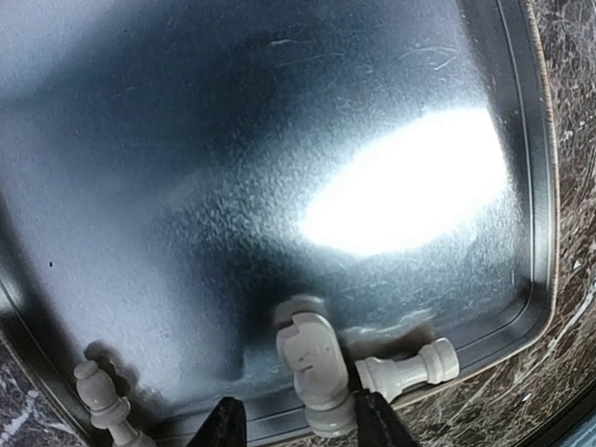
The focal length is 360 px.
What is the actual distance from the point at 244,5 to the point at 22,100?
0.062 meters

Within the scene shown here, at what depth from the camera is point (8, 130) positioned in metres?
0.071

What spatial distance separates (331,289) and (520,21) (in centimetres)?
9.2

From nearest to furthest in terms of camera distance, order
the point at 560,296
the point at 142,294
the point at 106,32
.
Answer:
1. the point at 106,32
2. the point at 142,294
3. the point at 560,296

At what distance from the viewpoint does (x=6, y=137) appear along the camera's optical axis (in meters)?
0.072

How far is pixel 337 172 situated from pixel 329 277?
29 mm

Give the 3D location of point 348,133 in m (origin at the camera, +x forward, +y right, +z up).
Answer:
(0.084, 0.012, 0.022)

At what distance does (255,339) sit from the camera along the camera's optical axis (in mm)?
100

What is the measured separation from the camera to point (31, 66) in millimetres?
67

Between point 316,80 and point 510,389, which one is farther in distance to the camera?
point 510,389

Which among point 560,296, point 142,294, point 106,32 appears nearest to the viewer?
point 106,32

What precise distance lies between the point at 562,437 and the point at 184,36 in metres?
0.287

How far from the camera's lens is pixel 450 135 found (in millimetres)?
87

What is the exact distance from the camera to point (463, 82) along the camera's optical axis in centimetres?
8.3

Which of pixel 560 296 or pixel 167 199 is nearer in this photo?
pixel 167 199

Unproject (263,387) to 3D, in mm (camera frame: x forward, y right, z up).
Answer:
(106, -11, -52)

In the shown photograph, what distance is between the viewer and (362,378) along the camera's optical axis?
0.096 m

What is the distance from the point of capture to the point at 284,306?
0.319 ft

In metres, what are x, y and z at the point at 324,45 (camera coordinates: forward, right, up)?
(0.076, 0.006, 0.042)

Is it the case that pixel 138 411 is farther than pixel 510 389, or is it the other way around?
pixel 510 389

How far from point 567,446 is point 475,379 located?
0.491 ft

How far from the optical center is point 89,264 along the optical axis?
0.086 meters

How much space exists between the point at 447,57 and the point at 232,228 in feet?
0.233
